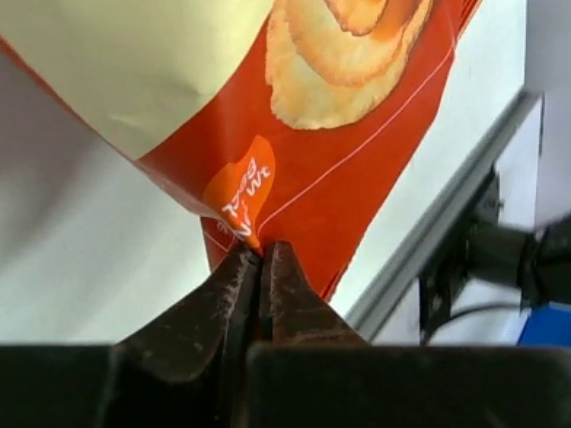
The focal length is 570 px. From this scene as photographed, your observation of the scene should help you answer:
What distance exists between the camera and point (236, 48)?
10.6 cm

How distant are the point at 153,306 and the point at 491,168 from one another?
0.458 m

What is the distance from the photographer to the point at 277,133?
0.414ft

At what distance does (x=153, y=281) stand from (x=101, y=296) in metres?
0.026

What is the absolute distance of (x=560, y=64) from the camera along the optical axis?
703 millimetres

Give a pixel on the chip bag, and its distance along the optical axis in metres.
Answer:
(209,9), 0.097 metres

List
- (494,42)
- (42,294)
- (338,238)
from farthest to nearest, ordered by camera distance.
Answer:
(494,42), (42,294), (338,238)

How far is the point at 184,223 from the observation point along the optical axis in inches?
9.88

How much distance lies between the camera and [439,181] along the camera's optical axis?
19.84 inches

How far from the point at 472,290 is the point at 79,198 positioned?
0.548 metres

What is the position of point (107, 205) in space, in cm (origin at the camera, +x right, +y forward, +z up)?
(-6.7, 21.5, 0.3)

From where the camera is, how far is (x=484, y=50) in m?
0.539

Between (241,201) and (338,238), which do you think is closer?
(241,201)

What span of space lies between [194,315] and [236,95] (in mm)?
44

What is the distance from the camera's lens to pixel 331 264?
166mm

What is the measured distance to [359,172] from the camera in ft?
0.514

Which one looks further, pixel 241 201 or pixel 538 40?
pixel 538 40

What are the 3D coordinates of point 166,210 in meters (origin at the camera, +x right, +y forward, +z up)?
(-0.050, 0.241, 0.002)
